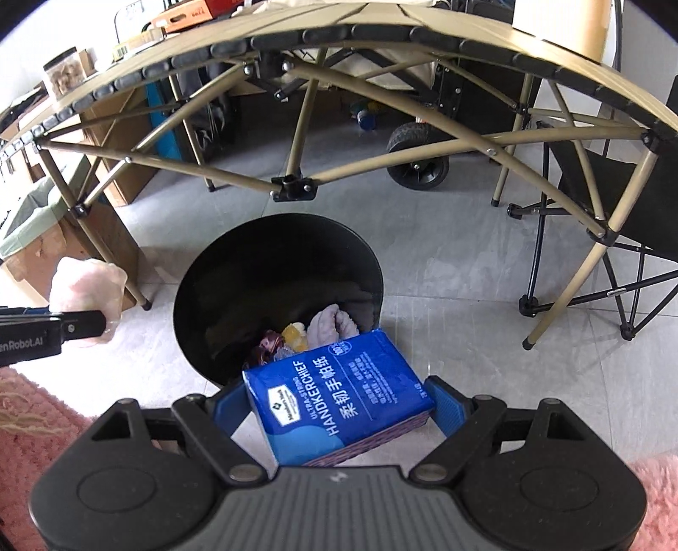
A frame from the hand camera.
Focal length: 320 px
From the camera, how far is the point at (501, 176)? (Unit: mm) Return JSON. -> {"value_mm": 684}
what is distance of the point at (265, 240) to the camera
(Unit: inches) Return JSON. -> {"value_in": 15.3}
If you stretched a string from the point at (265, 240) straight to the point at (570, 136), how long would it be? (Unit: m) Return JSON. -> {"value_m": 0.375}
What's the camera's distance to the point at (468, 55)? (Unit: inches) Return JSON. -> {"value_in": 4.9}
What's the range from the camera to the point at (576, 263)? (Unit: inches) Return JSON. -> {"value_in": 26.0}
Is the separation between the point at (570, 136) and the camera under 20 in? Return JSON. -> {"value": true}
